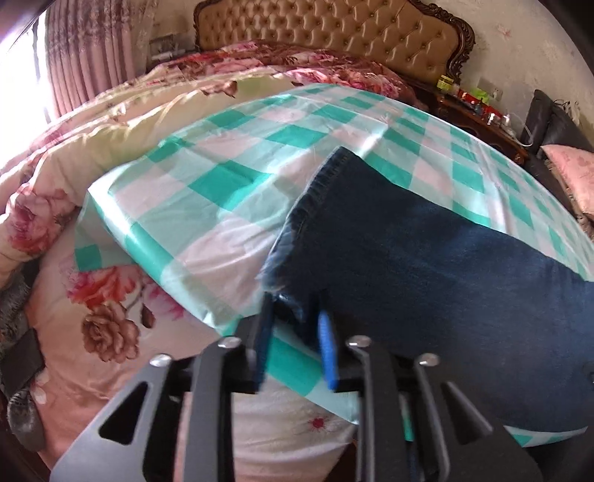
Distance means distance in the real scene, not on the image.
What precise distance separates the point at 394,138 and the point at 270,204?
235 millimetres

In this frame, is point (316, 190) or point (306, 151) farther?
point (306, 151)

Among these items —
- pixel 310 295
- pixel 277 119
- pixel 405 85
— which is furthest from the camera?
pixel 405 85

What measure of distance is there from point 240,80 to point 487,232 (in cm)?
55.7

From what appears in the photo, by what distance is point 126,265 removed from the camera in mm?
259

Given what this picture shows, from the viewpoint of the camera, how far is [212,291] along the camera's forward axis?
121mm

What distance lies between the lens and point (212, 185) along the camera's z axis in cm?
17.8

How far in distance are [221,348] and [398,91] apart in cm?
110.7

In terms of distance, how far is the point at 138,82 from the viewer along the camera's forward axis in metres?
0.68

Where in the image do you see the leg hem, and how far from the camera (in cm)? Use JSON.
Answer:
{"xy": [316, 193], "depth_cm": 13.9}

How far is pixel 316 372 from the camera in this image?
103 mm

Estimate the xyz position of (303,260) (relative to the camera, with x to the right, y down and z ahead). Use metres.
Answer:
(0.004, 0.008, 0.116)

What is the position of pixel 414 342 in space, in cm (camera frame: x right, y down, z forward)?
(6.5, 5.4, 10.6)

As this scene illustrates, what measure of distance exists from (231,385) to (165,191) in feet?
0.55

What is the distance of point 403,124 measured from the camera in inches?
13.38

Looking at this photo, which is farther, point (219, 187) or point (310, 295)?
point (219, 187)

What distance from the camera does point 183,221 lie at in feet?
0.49

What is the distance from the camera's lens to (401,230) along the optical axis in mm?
148
